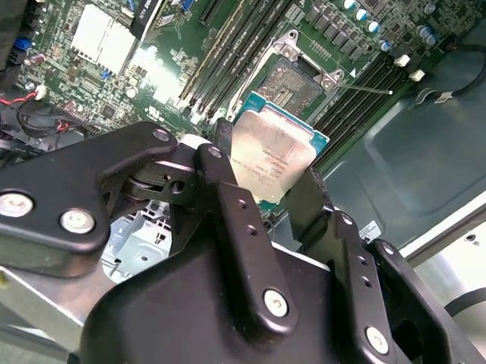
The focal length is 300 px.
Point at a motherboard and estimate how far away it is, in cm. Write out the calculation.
Position in the image: (175, 64)
Opposite edges: (18, 82), (418, 82)
Size in the image = 418 − 18 = 400 px
Real size ≈ 37.5 cm
Distance = focal length × real size / size in the image = 300 × 37.5 / 400 = 28.1 cm
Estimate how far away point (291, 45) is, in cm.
26.1
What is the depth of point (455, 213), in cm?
17.1
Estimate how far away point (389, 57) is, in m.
0.25
